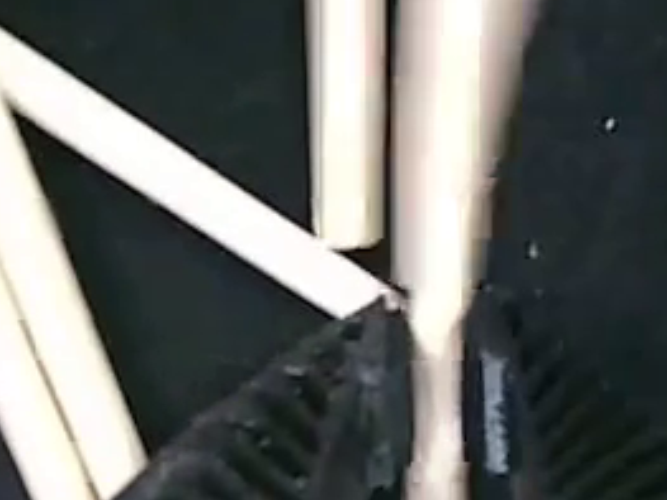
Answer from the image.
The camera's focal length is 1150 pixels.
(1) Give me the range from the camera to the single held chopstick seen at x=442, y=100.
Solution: 120 mm
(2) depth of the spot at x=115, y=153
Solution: 120 mm
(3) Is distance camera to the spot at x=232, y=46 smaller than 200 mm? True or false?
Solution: true
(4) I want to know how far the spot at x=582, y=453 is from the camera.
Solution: 106 mm
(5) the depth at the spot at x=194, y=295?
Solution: 126 mm
